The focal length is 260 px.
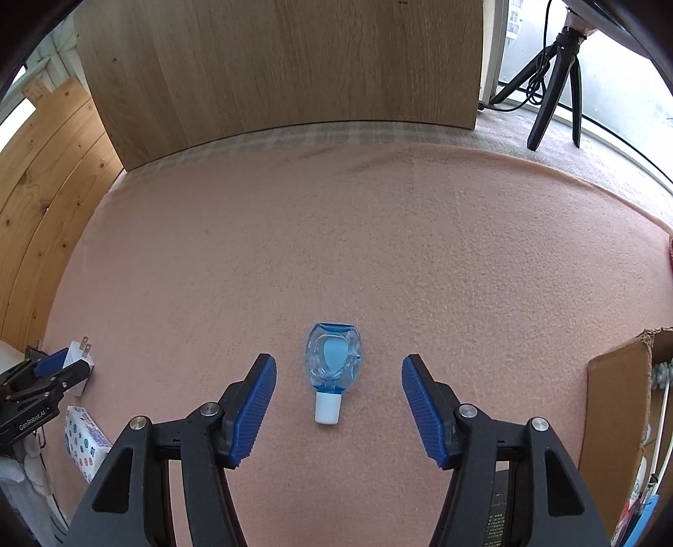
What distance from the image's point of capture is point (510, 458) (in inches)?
2.23

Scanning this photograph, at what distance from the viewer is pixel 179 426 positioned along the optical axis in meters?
0.065

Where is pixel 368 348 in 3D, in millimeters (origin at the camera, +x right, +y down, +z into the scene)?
(18, 33, 148)

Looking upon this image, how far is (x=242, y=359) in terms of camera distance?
0.507ft

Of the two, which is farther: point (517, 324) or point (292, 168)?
point (292, 168)

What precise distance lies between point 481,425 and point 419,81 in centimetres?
30.0

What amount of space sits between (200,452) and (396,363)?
0.114m

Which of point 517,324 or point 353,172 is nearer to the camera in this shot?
point 517,324

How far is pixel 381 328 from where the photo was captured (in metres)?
0.152

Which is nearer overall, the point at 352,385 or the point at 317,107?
the point at 352,385

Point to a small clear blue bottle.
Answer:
(332, 364)

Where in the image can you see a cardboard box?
[618, 404]

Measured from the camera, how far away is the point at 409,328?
15.0cm

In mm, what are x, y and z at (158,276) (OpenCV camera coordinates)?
(-162, -14, 194)

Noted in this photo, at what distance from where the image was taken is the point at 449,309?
151 millimetres

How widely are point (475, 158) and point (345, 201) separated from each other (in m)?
0.141

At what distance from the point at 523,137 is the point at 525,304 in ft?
0.807

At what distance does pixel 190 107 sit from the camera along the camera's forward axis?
23.4 centimetres

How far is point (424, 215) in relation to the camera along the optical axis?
0.597 feet
